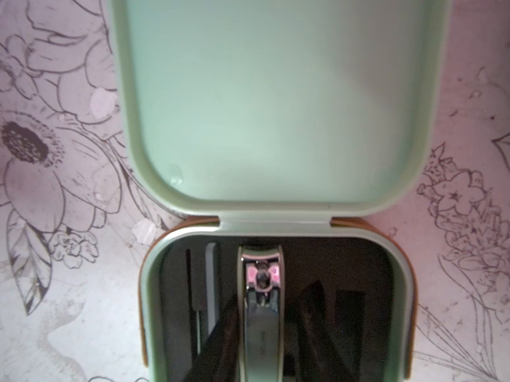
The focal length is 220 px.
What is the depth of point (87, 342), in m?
0.114
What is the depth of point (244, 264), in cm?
8.5
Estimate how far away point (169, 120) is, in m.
0.083
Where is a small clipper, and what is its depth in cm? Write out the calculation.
Position in the image: (260, 263)
Opposite edges: (239, 317), (283, 316)
Apparent size = sqrt((283 - 239)**2 + (317 - 316)**2) = 44 px
True size ~ 1.7 cm
Depth = focal length * true size / apparent size = 220 * 1.7 / 44 = 8.5 cm
